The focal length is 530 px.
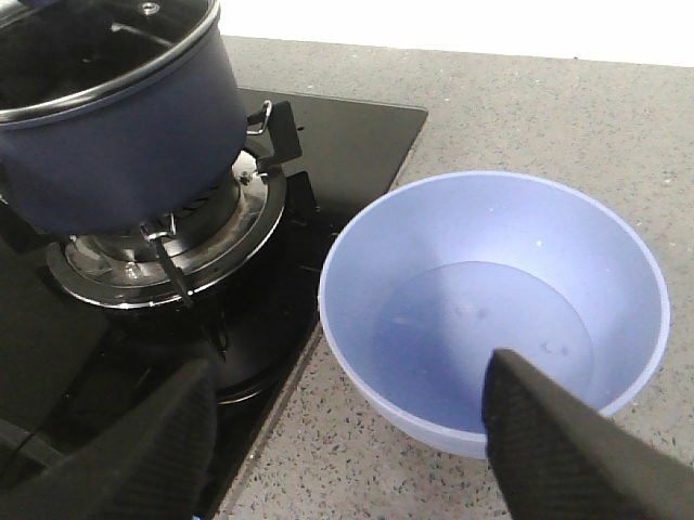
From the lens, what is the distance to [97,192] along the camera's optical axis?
0.912 feet

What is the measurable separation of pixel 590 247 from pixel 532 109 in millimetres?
201

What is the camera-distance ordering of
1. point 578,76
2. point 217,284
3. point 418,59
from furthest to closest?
point 418,59, point 578,76, point 217,284

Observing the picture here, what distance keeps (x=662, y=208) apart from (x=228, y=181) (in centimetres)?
28.6

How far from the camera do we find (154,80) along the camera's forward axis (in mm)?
256

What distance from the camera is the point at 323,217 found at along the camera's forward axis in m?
0.380

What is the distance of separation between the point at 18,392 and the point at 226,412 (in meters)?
0.131

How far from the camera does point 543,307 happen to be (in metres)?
0.287

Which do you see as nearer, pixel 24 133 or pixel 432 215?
pixel 24 133

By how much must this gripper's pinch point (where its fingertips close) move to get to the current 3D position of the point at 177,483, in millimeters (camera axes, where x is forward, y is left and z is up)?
(-27, 30, -8)

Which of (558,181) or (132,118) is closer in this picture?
(132,118)

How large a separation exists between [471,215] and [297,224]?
13.0 cm

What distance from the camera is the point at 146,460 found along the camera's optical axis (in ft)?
0.256

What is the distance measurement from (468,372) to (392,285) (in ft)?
0.205

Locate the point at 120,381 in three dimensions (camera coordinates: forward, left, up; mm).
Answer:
(311, 134, -77)

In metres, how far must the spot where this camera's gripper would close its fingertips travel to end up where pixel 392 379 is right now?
0.156

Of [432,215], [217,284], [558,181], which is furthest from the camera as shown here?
[558,181]

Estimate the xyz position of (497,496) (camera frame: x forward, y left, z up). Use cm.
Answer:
(24.4, -6.7, -11.3)

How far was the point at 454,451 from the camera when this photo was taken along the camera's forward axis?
209 mm

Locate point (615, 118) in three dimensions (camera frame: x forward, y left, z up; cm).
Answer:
(41.0, -20.2, 10.0)

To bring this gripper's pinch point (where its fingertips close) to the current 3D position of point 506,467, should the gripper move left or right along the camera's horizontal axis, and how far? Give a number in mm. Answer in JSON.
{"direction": "right", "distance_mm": 29}

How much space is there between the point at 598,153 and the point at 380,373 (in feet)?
0.795

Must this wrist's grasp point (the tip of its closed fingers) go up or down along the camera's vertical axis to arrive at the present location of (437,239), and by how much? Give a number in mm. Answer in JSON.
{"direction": "up", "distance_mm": 37}

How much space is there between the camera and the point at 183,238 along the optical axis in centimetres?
34.5

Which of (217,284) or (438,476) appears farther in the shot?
(217,284)

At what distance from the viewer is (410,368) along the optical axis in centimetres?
27.8

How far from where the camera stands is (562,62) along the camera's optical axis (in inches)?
18.44
